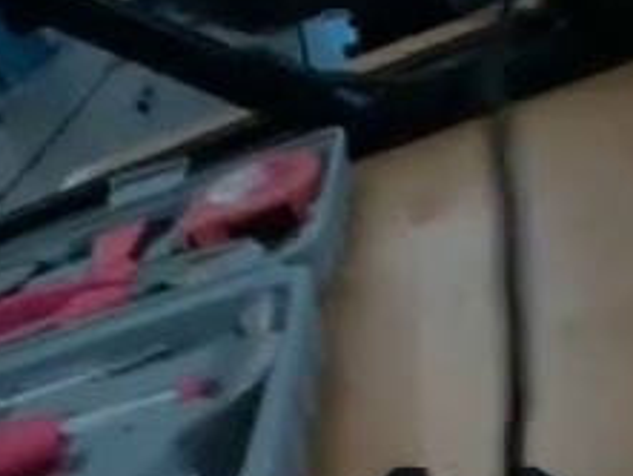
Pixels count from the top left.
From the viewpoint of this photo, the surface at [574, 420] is 22.4 centimeters away.
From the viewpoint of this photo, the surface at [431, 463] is 23.2 centimeters away.
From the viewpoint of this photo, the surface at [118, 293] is 35.9 centimeters away.
